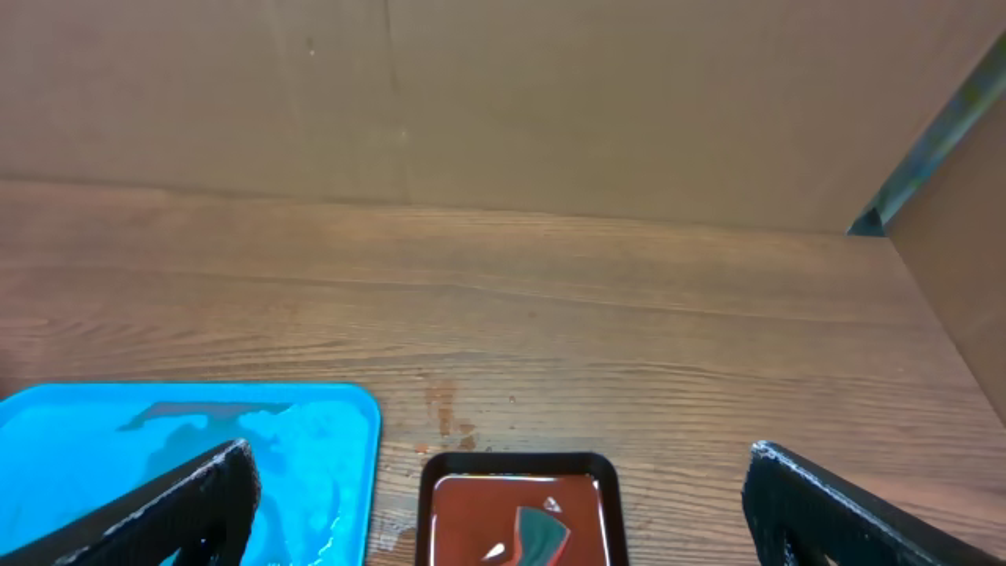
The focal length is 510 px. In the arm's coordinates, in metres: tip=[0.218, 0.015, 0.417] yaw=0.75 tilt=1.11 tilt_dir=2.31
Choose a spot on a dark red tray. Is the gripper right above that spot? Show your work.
Dark red tray: at (458, 519)
Going straight down, the gripper lands: below the image
Gap right in the image ≈ -0.027 m
Gap up in the image ≈ 0.097 m
Image right, in the arm's axes = (cos(yaw), sin(yaw)) = (cos(0.75), sin(0.75)) = (0.732, 0.682)
Image up, in the arm's axes = (-sin(yaw), cos(yaw)) = (-0.682, 0.732)
Move = gap right × image right + gap up × image up = -0.027 × (0.732, 0.682) + 0.097 × (-0.682, 0.732) = (-0.086, 0.053) m
Goal = tip + move = (0.218, 0.015) + (-0.086, 0.053) = (0.132, 0.068) m
Distance to move = √((-0.086)² + 0.053²) = 0.101 m
Lined up (within 0.02 m)? 0.101 ≥ 0.02, so no
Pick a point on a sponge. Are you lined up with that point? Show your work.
Sponge: at (538, 538)
Going straight down, the gripper lands: below the image
Gap right in the image ≈ 0.049 m
Gap up in the image ≈ 0.082 m
Image right, in the arm's axes = (cos(yaw), sin(yaw)) = (cos(0.75), sin(0.75)) = (0.732, 0.682)
Image up, in the arm's axes = (-sin(yaw), cos(yaw)) = (-0.682, 0.732)
Move = gap right × image right + gap up × image up = 0.049 × (0.732, 0.682) + 0.082 × (-0.682, 0.732) = (-0.020, 0.093) m
Goal = tip + move = (0.218, 0.015) + (-0.020, 0.093) = (0.198, 0.108) m
Distance to move = √((-0.020)² + 0.093²) = 0.095 m
Lined up (within 0.02 m)? 0.095 ≥ 0.02, so no
